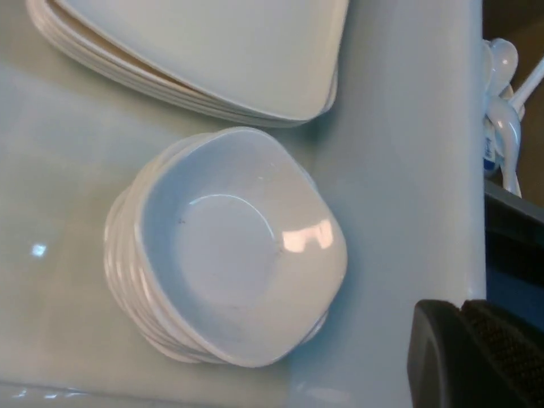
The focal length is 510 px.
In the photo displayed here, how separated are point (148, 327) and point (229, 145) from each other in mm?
114

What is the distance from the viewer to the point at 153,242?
263mm

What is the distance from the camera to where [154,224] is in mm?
265

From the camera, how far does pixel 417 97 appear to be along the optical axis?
0.370 metres

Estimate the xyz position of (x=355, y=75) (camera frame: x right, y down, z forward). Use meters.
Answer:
(0.071, -0.110, 0.441)

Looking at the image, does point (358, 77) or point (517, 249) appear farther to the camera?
point (517, 249)

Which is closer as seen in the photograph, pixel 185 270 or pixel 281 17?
pixel 185 270

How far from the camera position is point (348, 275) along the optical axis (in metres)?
0.371

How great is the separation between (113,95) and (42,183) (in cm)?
8.3

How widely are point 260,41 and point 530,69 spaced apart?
364mm

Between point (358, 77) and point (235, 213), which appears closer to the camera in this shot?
point (235, 213)

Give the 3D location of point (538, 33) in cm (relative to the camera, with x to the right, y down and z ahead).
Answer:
(31.1, -20.0, 61.2)

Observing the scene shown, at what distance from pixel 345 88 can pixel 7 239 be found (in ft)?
0.952

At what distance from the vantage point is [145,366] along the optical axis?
325 millimetres

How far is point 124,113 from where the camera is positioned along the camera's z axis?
1.191ft

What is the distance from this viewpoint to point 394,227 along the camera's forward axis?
348mm

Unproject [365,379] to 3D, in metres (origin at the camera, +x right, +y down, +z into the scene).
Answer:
(0.060, 0.113, 0.330)

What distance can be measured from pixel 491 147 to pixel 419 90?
19.8 centimetres

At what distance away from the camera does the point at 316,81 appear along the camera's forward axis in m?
0.408

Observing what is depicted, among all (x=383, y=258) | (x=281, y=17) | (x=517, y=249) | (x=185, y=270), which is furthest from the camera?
(x=517, y=249)

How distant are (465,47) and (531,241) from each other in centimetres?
28.5

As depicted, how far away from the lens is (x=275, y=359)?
0.906 feet

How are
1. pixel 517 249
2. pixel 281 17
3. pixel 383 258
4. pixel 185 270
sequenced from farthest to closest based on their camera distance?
1. pixel 517 249
2. pixel 281 17
3. pixel 383 258
4. pixel 185 270
